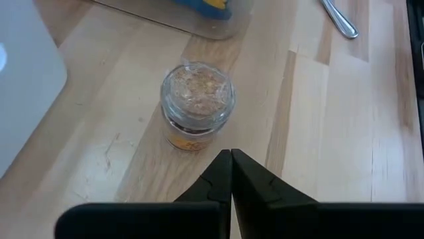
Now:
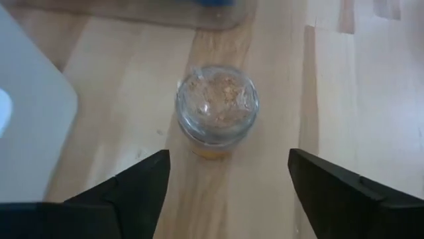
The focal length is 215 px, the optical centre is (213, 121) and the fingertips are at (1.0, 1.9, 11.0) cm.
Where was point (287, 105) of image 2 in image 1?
[262, 114]
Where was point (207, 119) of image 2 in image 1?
[186, 104]
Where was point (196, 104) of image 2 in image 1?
[179, 90]
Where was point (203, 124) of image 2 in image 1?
[182, 109]
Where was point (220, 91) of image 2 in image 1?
[202, 84]
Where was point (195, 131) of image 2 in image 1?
[174, 115]
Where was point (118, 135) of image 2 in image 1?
[100, 117]
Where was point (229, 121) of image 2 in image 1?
[206, 109]
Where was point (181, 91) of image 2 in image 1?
[167, 78]
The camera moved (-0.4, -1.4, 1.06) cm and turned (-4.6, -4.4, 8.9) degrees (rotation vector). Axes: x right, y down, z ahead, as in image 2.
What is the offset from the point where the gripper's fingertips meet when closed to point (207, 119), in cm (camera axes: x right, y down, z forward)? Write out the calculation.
In image 1: (186, 104)
Lens distortion: small
With the camera's turn undone = (186, 104) rotated by (4.6, 4.4, -8.9) degrees = (199, 90)
Disparity in y = 90 - 119 = -29 px
Pixels from centre = 90 - 121 = -31 px
Depth = (focal length * move down - pixels from centre * move ahead) / disparity = (215 * (-1.4) - (-31) * 1.06) / (-29) = (-301 - (-32.86)) / (-29) = -268.14 / (-29) = 9.2 cm
Right of the camera = (x - centre x) * depth / focal length = (207 - 213) * 9.2 / 215 = -0.3 cm
Down from the camera = (y - centre y) * depth / focal length = (119 - 121) * 9.2 / 215 = -0.1 cm
Offset = (right, down, depth) - fingertips = (-0.3, -0.1, 9.2) - (1.0, 1.9, 11.0) = (-1.3, -2.0, -1.8) cm
Would closing now pinch that exact spot? no
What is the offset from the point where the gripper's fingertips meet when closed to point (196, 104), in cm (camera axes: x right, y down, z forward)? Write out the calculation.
In image 1: (179, 90)
Lens distortion: small
With the camera's turn undone = (179, 90) rotated by (4.6, 4.4, -8.9) degrees = (190, 77)
Disparity in y = 77 - 104 = -27 px
Pixels from centre = 77 - 121 = -44 px
Depth = (focal length * move down - pixels from centre * move ahead) / disparity = (215 * (-1.4) - (-44) * 1.06) / (-27) = (-301 - (-46.64)) / (-27) = -254.36 / (-27) = 9.4 cm
Right of the camera = (x - centre x) * depth / focal length = (196 - 213) * 9.4 / 215 = -0.7 cm
Down from the camera = (y - centre y) * depth / focal length = (104 - 121) * 9.4 / 215 = -0.7 cm
Offset = (right, down, depth) - fingertips = (-0.7, -0.7, 9.4) - (1.0, 1.9, 11.0) = (-1.7, -2.6, -1.6) cm
Would closing now pinch that exact spot? no
